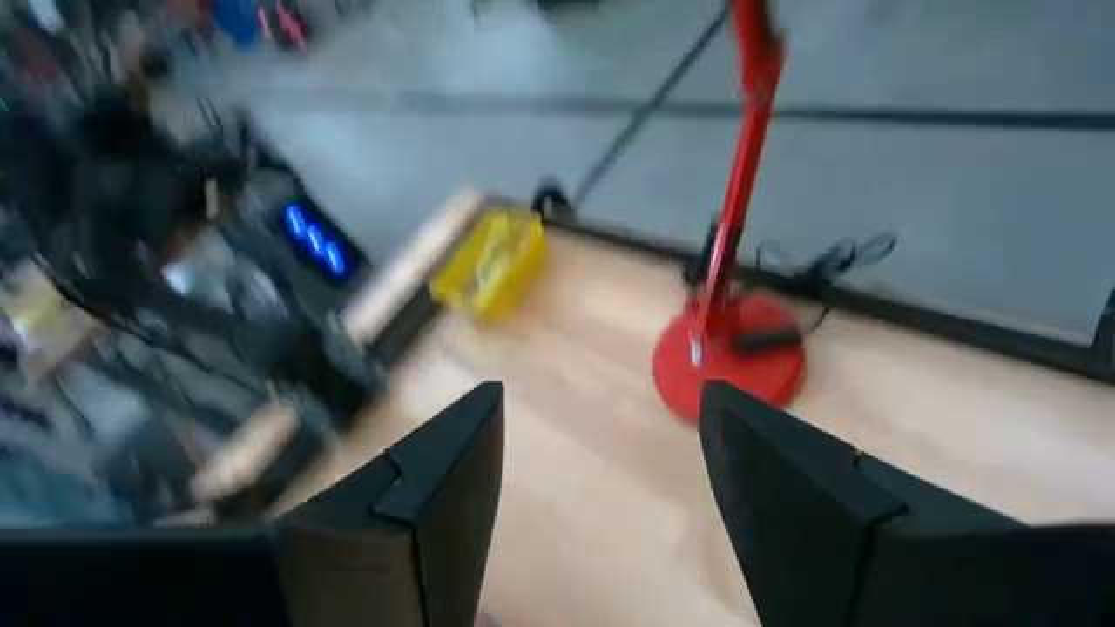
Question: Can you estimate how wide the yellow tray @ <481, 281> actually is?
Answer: 0.164 m

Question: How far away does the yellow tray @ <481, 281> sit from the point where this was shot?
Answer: 0.806 m

